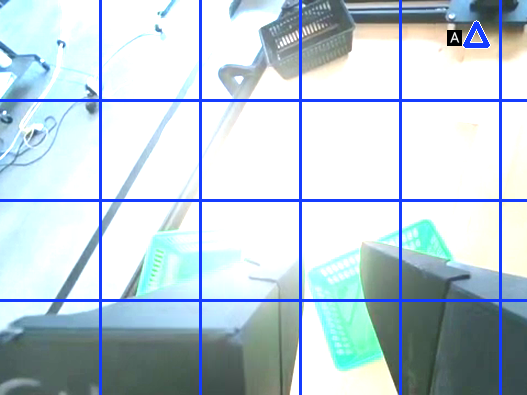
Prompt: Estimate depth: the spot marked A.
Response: Roughly 0.519m

